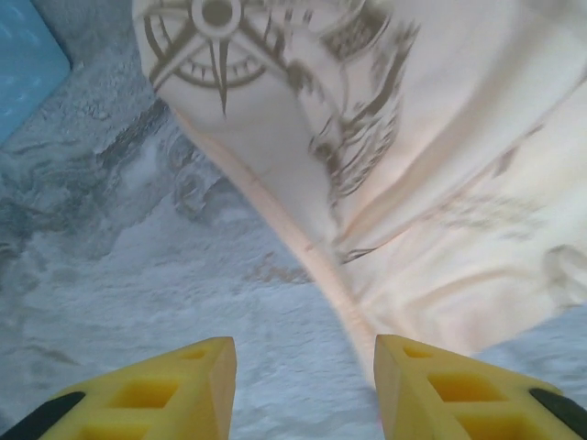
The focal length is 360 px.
[request] Suppose the picture is rotated 270 degrees clockwise. Is the blue basket at (x=33, y=61) then in the top or bottom half?
[reply] bottom
[request] If this picture were projected onto a screen, which side would the blue basket at (x=33, y=61) be on for the audience in front: left or right?
[reply] left
[request] After the wrist spins the camera 360 degrees about its viewing axis, where does the cloth at (x=404, y=137) appear, left or right?
[reply] right
